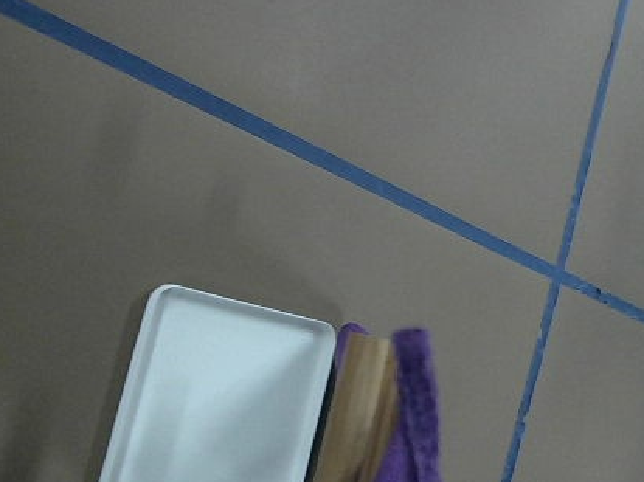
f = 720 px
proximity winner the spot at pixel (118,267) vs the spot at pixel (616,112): spot at pixel (118,267)
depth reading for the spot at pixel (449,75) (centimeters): 44.6
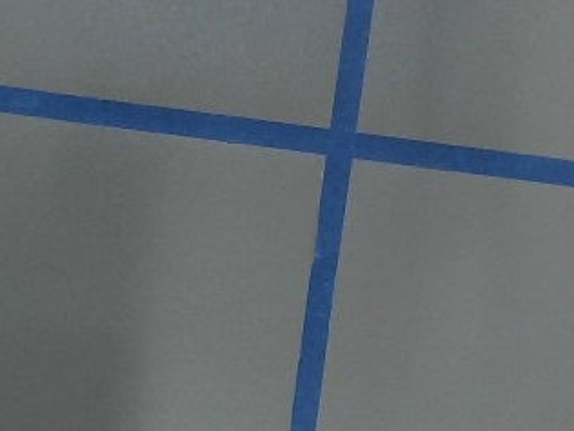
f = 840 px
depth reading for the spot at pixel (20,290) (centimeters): 31.2
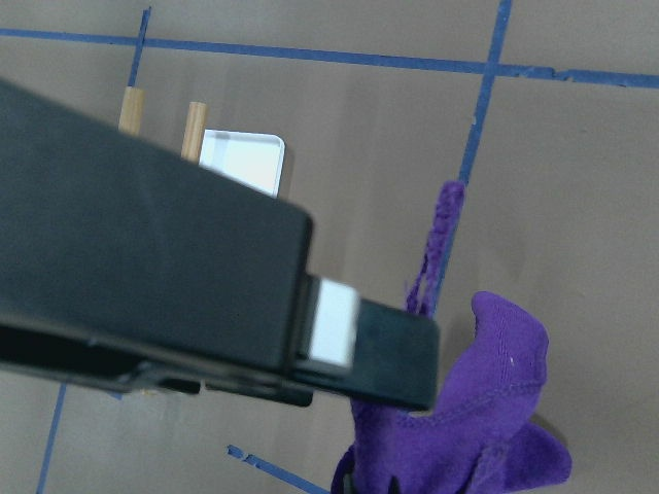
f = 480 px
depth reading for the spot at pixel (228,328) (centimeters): 7.2
